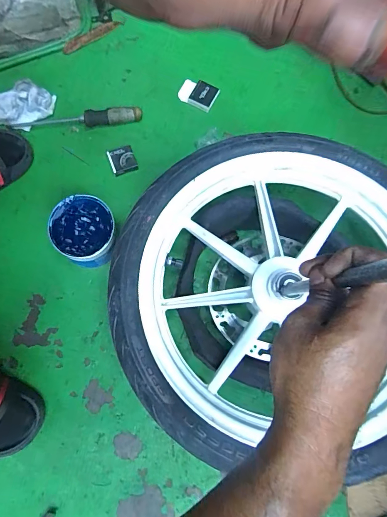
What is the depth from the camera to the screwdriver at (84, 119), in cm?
63.6
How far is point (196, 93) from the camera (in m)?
0.643
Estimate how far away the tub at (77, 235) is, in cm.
55.7
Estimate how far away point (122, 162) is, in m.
0.613
